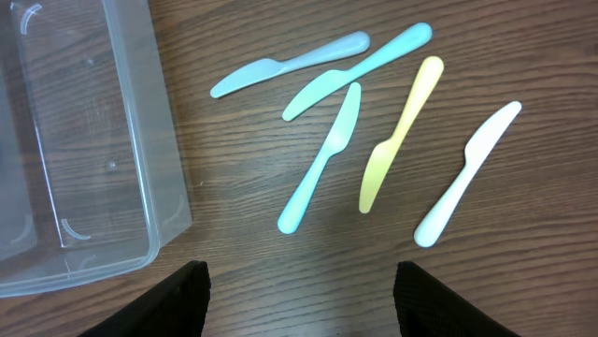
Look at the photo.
> Would the gripper have to move left or right to meet the white knife near x=482, y=141?
Right.
> How far forward until the jaws are level with the yellow knife near x=433, y=65?
Roughly 24.9 cm.
> How far sideways must you move the gripper to be aligned with the yellow knife near x=433, y=65?
13.6 cm right.
